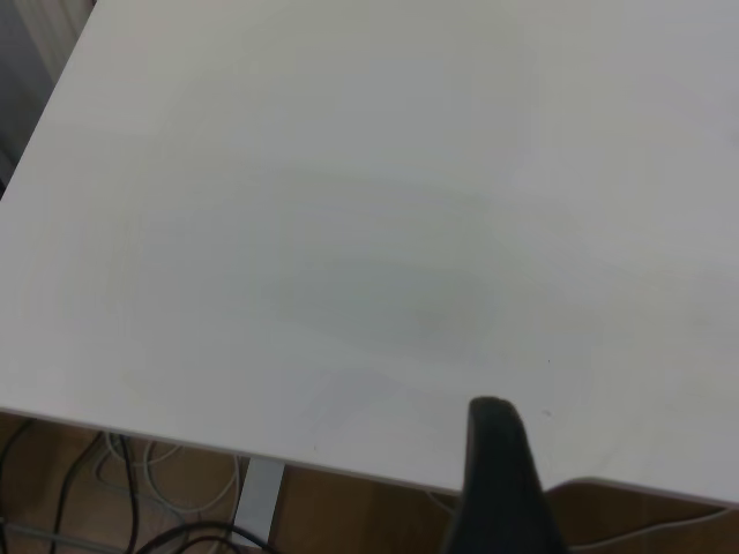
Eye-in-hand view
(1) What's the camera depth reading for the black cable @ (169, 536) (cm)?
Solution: 115.2 centimetres
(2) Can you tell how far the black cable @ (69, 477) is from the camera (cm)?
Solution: 120.0 centimetres
